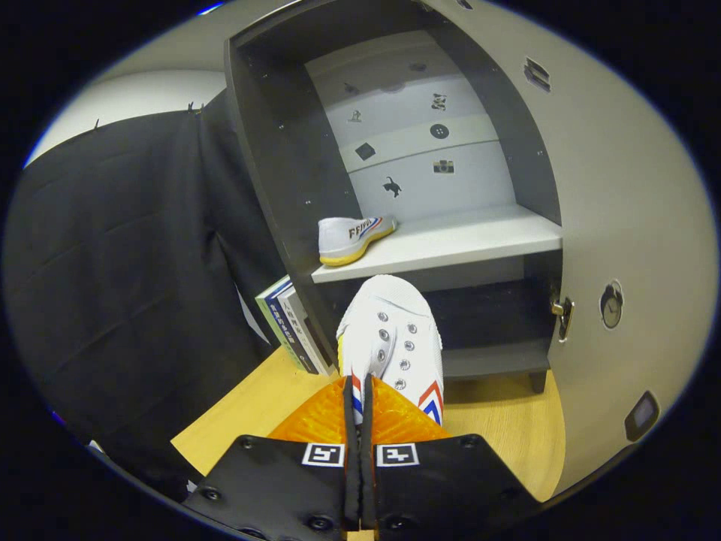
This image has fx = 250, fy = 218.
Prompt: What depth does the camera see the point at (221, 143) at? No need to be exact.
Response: 763mm

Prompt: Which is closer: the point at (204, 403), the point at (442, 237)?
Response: The point at (442, 237)

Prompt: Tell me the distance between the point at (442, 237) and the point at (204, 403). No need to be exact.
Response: 1081mm

